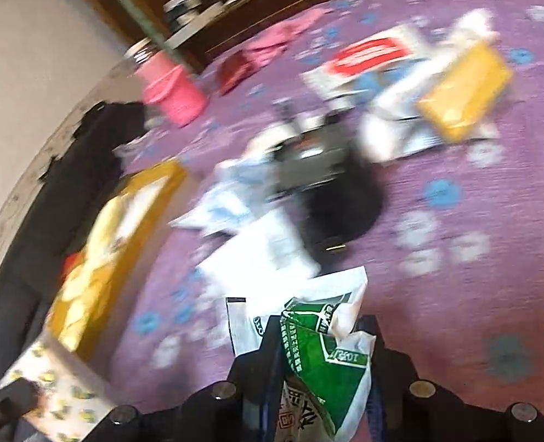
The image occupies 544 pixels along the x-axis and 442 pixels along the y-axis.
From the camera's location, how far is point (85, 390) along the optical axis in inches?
5.35

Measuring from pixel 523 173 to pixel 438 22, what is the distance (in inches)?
11.04

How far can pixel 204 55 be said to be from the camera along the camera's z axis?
146.6 centimetres

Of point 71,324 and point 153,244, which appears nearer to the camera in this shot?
point 153,244

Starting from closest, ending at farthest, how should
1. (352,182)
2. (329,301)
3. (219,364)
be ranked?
(329,301) → (352,182) → (219,364)

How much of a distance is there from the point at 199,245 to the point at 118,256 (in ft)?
0.276

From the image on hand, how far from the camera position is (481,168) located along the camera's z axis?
178mm

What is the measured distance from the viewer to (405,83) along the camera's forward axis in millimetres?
201

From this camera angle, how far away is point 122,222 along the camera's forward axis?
0.388 meters

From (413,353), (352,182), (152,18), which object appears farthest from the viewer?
(152,18)

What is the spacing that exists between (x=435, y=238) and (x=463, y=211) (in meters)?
0.023

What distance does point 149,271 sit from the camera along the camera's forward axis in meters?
0.330

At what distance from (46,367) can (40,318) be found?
4.035 feet

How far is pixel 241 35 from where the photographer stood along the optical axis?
129.6 centimetres

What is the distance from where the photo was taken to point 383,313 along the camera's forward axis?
163 millimetres

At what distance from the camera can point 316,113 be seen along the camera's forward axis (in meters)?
0.333

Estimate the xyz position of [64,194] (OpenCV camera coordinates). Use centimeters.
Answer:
(-90.1, -11.9, 125.2)

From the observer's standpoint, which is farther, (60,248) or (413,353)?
(60,248)

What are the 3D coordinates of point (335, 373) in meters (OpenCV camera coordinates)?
(0.018, 0.047, 0.095)

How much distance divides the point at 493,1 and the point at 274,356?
47.1cm

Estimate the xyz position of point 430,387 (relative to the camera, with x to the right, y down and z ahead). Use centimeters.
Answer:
(3.9, 4.2, 7.0)

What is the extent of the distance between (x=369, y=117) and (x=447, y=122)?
5.8 cm

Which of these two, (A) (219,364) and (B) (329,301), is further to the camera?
(A) (219,364)
